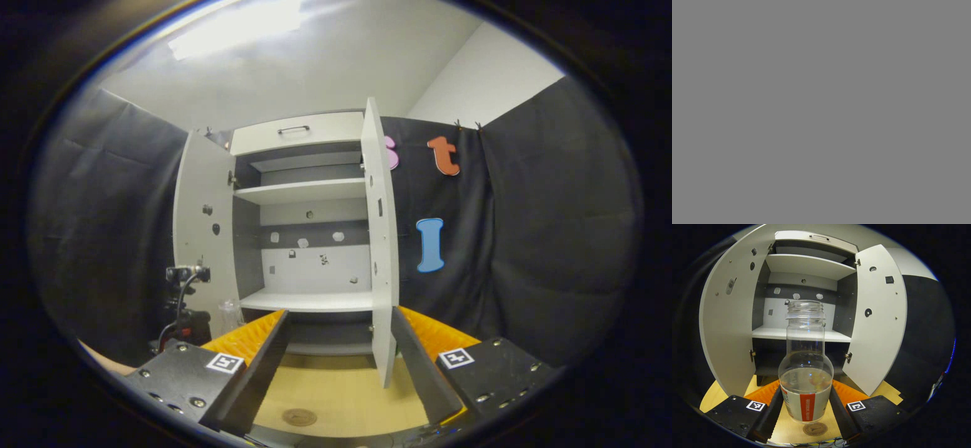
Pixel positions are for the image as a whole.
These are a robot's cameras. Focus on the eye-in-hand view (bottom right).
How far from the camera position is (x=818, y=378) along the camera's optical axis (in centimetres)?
9.3

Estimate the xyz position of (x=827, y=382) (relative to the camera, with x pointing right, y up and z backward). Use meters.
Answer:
(0.008, -0.058, -0.099)

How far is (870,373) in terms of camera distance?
340 mm

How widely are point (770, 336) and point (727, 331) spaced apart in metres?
0.200

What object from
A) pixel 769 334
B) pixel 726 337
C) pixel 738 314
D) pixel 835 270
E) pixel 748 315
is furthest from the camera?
pixel 835 270

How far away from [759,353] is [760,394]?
1.633ft

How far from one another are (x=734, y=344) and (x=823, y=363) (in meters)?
0.265

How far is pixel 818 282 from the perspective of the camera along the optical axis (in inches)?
24.17

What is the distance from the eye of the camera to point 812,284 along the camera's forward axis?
0.605 meters

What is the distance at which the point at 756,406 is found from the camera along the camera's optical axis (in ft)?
0.168

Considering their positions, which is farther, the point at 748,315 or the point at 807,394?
the point at 748,315

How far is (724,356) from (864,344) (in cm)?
48.4

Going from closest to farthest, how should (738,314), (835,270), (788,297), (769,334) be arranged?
1. (738,314)
2. (769,334)
3. (835,270)
4. (788,297)

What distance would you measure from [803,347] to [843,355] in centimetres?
49.0

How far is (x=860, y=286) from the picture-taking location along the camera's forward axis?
16.04 inches

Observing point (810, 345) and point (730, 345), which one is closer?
point (810, 345)

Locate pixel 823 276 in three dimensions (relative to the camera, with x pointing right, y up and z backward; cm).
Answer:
(3.1, 48.3, -60.1)

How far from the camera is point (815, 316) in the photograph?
0.304 ft

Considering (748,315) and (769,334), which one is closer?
(748,315)

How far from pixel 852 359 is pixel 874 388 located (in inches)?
7.91

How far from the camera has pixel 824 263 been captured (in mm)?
394

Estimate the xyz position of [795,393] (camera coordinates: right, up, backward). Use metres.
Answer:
(-0.024, -0.068, -0.085)

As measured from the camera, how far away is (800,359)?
0.306 ft
